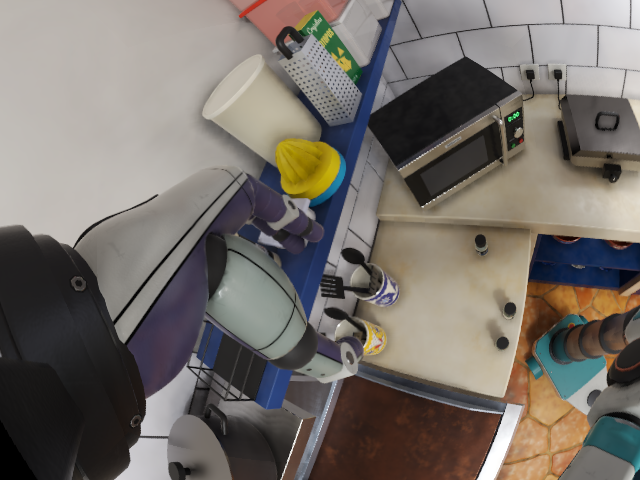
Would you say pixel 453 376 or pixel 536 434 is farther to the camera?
pixel 536 434

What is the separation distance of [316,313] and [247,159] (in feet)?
1.70

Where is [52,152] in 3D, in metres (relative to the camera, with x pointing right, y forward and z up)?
(-0.454, 0.314, 0.149)

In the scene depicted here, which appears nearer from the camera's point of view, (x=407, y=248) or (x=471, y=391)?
(x=471, y=391)

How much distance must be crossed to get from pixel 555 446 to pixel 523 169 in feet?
5.15

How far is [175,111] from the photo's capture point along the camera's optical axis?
493 millimetres

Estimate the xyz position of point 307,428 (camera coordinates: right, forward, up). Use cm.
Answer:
(-2.3, 44.2, -34.6)

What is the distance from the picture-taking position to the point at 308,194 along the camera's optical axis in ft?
1.64

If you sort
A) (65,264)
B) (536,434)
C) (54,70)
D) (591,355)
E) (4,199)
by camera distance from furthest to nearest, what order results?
(536,434)
(591,355)
(54,70)
(4,199)
(65,264)

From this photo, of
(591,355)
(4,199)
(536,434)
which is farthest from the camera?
(536,434)

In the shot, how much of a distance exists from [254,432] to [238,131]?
58.1 cm

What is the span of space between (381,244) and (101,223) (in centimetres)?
111.2

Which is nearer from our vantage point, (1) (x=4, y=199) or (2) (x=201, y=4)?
(1) (x=4, y=199)

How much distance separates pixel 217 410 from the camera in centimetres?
41.1

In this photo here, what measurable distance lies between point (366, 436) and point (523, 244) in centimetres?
84.3

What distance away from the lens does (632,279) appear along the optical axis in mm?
830

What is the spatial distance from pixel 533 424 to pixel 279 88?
77.62 inches

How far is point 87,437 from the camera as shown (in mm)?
27

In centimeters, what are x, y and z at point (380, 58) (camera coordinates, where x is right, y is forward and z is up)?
(15.8, 62.6, 47.3)

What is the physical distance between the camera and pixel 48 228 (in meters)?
0.32

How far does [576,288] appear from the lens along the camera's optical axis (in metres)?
1.21

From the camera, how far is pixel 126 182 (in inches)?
17.18

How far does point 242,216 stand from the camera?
0.355 ft
